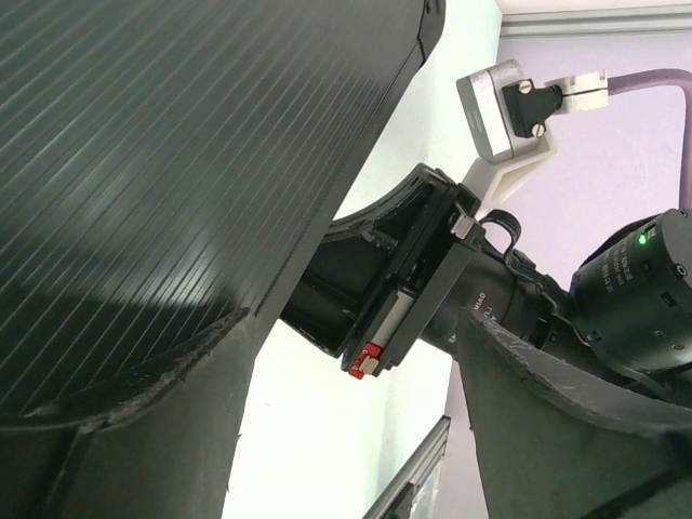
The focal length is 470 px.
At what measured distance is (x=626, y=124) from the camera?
0.716 metres

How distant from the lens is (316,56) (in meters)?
0.163

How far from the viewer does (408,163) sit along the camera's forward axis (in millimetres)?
500

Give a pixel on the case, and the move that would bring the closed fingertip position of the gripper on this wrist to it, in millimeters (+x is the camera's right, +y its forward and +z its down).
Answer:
(112, 162), offset (-53, -46, -40)

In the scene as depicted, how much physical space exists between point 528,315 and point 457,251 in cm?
5.6

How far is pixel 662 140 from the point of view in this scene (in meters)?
0.695

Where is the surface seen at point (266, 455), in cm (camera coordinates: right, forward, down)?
(-6.1, 35.7, 15.1)

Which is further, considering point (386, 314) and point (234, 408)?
point (386, 314)

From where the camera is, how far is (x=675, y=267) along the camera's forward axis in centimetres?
16.9

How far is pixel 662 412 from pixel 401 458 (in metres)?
0.671

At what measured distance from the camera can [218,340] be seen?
115mm

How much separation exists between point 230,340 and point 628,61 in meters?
0.815

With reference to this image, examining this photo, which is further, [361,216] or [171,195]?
[361,216]

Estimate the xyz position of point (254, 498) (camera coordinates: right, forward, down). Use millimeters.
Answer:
(-69, 351, 182)

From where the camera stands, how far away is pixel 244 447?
330 mm

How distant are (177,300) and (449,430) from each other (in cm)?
88.6

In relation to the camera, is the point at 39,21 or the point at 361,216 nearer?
the point at 39,21

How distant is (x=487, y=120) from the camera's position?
20.2cm
